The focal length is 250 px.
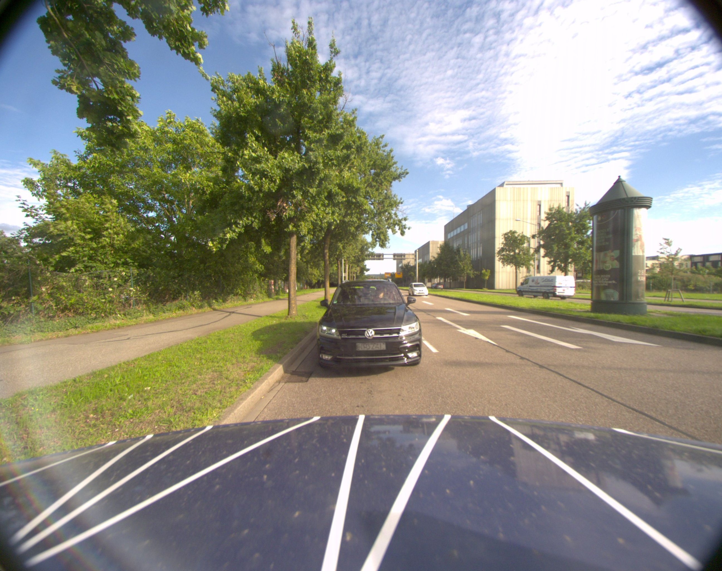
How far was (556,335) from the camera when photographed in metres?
7.46

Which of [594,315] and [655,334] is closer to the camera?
[655,334]

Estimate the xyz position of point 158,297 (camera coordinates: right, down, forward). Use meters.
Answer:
(-8.60, 0.36, 10.69)

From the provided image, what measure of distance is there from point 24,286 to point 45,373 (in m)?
3.72

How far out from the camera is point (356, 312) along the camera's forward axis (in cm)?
490

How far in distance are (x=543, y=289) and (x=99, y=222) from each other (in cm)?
3260

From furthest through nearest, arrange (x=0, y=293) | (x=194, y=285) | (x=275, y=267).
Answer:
(x=275, y=267) → (x=194, y=285) → (x=0, y=293)

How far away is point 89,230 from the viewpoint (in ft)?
30.4

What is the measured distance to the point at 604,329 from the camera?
8.02 m

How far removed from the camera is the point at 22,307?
595 cm

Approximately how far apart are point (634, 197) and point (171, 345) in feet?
52.4

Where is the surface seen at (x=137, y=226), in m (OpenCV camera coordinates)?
(-13.37, -3.69, 15.09)

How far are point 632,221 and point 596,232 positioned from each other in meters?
1.14

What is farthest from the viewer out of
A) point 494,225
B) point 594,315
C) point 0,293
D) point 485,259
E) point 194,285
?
point 485,259

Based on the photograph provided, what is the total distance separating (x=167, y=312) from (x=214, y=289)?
3.60m

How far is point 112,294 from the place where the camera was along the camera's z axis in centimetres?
825

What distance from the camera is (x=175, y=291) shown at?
10832 mm

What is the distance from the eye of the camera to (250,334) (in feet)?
26.5

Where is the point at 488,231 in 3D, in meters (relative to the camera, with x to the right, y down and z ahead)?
(30.78, -13.85, 61.80)

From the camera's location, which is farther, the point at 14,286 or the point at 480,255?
the point at 480,255

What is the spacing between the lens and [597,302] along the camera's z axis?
10187mm

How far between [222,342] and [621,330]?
11522mm

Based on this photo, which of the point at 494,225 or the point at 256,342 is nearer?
the point at 256,342
